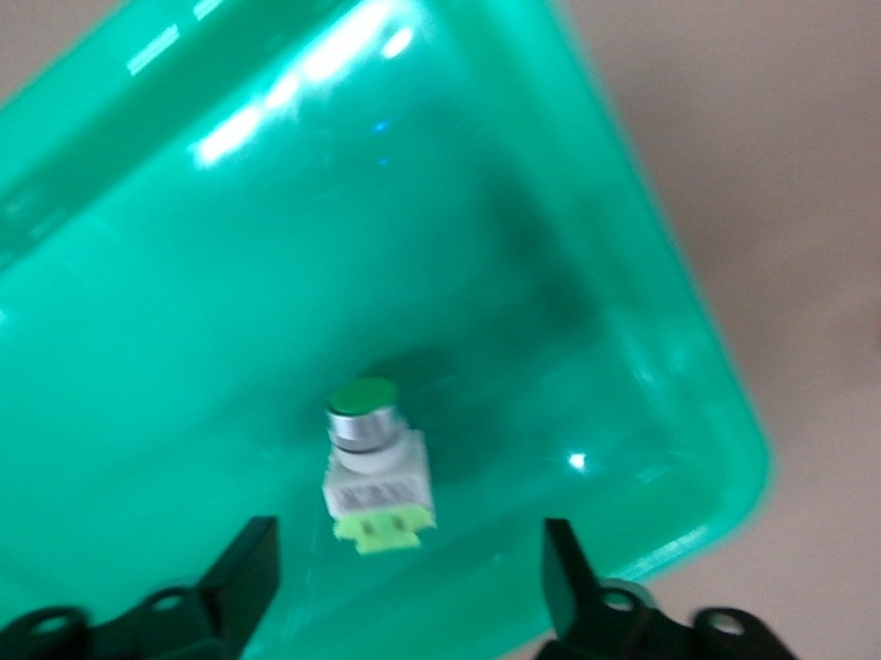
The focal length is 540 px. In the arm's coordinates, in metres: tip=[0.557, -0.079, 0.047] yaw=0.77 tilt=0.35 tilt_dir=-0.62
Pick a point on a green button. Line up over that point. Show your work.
Green button: at (375, 468)
Where the gripper would land: (410, 490)
Gap right in the picture: about -0.011 m
Gap up in the picture: about 0.007 m
Picture right, in the arm's axes = (cos(yaw), sin(yaw)) = (cos(0.77), sin(0.77)) = (0.718, 0.696)
Picture up, in the arm's axes = (-sin(yaw), cos(yaw)) = (-0.696, 0.718)
Move = gap right * picture right + gap up * picture up = -0.011 * (0.718, 0.696) + 0.007 * (-0.696, 0.718) = (-0.013, -0.003) m
Goal = tip + move = (0.557, -0.079) + (-0.013, -0.003) = (0.544, -0.082) m
Length of the move = sqrt((-0.013)^2 + (-0.003)^2) = 0.013 m
Lined up to begin with (within 0.02 m)? 0.013 < 0.02, so yes
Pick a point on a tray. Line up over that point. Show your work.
Tray: at (165, 275)
Where the gripper would land: (410, 490)
Gap right in the picture: about -0.077 m
Gap up in the picture: about 0.071 m
Picture right, in the arm's axes = (cos(yaw), sin(yaw)) = (cos(0.77), sin(0.77)) = (0.718, 0.696)
Picture up, in the arm's axes = (-sin(yaw), cos(yaw)) = (-0.696, 0.718)
Move = gap right * picture right + gap up * picture up = -0.077 * (0.718, 0.696) + 0.071 * (-0.696, 0.718) = (-0.105, -0.003) m
Goal = tip + move = (0.557, -0.079) + (-0.105, -0.003) = (0.452, -0.082) m
Length of the move = sqrt((-0.105)^2 + (-0.003)^2) = 0.105 m
Lined up to begin with (within 0.02 m)? 0.105 >= 0.02, so no
